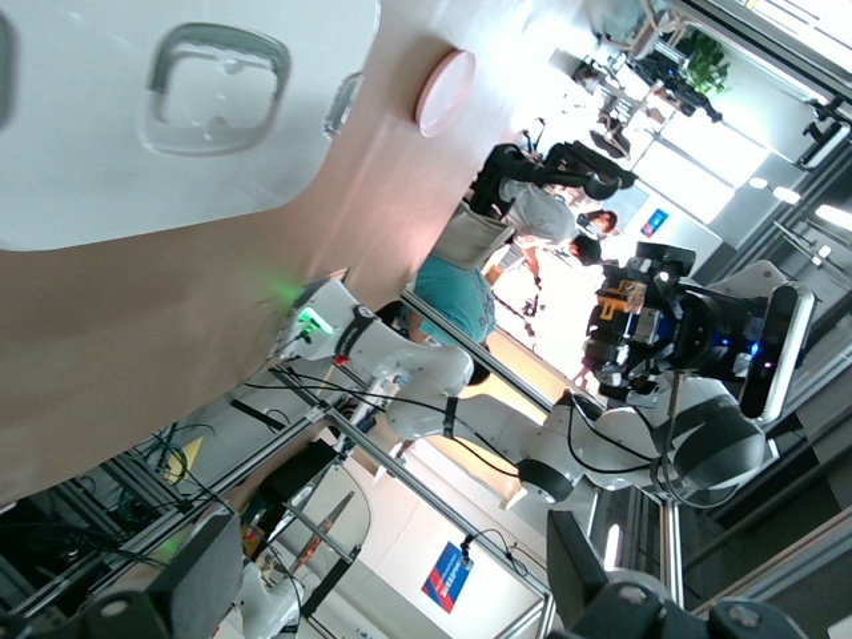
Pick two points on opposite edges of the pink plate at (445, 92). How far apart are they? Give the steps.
True size ≈ 17.7 cm
Opposite edges: (423, 135), (465, 50)
Size in the image = √((465 − 423)² + (135 − 50)²) = 95 px
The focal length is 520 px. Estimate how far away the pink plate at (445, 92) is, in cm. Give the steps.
Depth = focal length × true size ÷ size in the image = 520 × 17.7 ÷ 95 = 96.9 cm
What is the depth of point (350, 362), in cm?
115.9
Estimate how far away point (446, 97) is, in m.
1.043
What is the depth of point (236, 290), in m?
0.877
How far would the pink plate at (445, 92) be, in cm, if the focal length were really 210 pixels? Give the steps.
Depth = focal length × true size ÷ size in the image = 210 × 17.7 ÷ 95 = 39.1 cm
